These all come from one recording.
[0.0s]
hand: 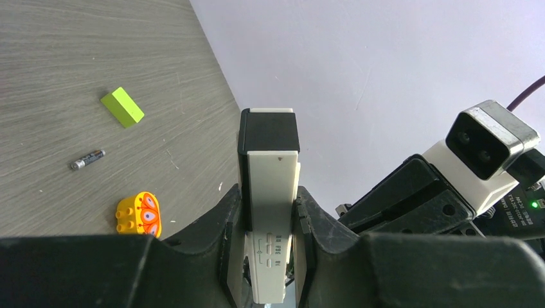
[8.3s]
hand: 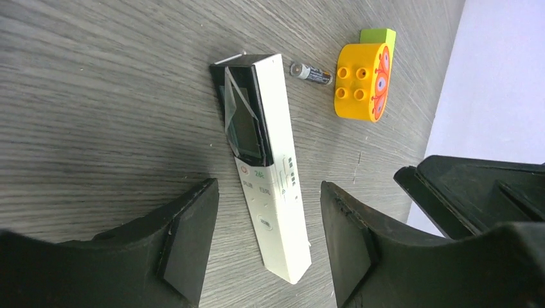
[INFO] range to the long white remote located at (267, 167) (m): 0.143
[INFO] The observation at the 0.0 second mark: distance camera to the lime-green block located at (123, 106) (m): 0.376
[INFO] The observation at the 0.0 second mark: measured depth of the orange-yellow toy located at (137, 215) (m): 0.333
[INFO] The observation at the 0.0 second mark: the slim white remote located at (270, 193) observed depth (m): 0.114
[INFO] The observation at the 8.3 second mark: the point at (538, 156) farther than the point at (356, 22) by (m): 0.278
